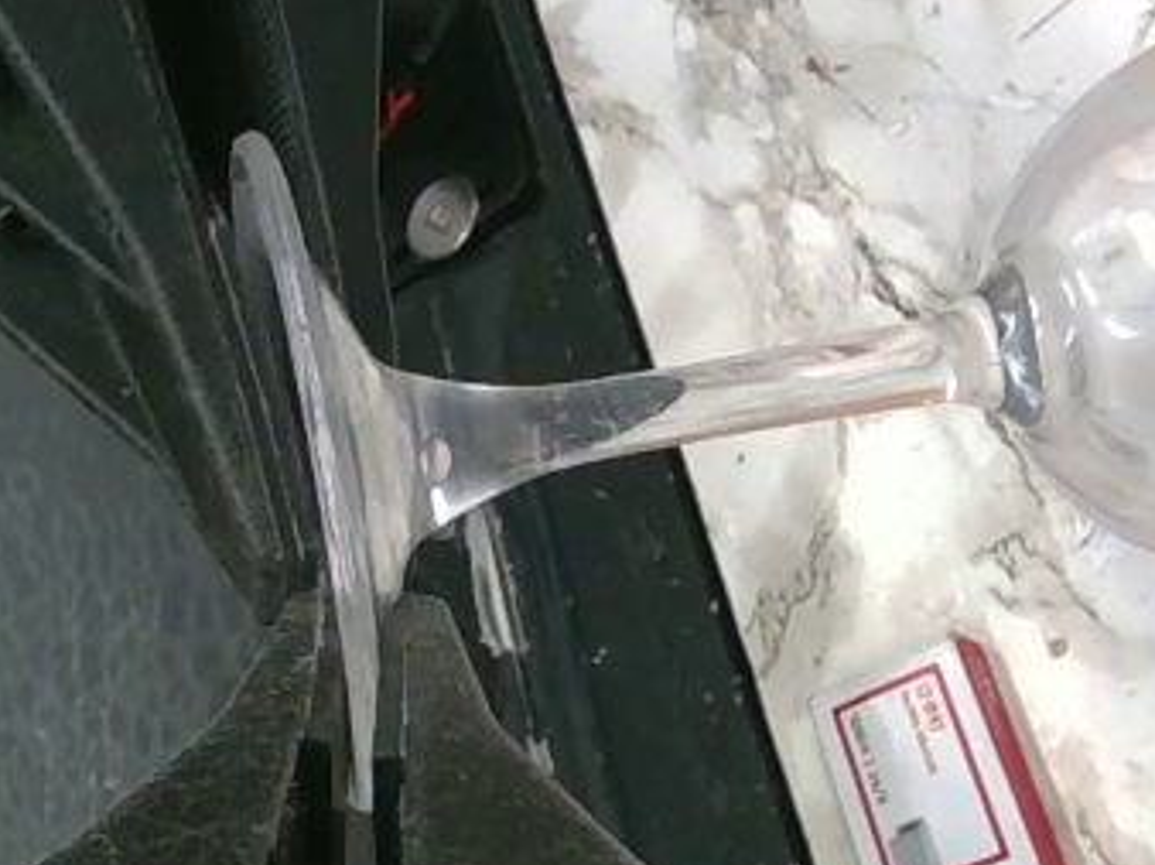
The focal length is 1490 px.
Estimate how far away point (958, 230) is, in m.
0.36
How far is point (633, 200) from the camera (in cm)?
43.6
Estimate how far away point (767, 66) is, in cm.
41.5
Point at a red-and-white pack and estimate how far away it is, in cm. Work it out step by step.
Pixel: (924, 747)
Opposite edges: (844, 825), (1030, 755)
Size in pixels = sqrt((1030 - 844)**2 + (825 - 755)**2) = 199 px
Physical size ~ 4.1 cm
Distance from the camera = focal length * physical size / size in pixels = 1490 * 4.1 / 199 = 30.7 cm
